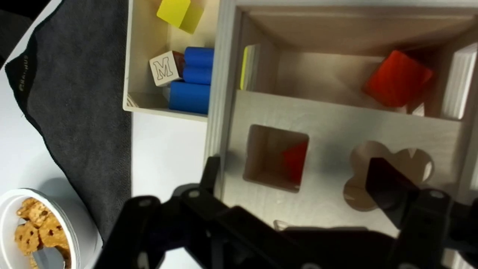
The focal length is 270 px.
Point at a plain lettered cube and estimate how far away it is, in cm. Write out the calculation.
Pixel: (166, 64)
Edge pixels: (164, 53), (172, 80)
Apparent span = sqrt((172 - 164)**2 + (80 - 53)**2) = 28 px
Actual span ~ 3.0 cm
Distance = focal length * actual span / apparent span = 270 * 3.0 / 28 = 28.9 cm
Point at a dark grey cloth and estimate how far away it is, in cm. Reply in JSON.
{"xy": [77, 115], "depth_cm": 36.9}
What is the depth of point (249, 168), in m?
0.17
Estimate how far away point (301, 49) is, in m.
0.25
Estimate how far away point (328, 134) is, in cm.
14.8
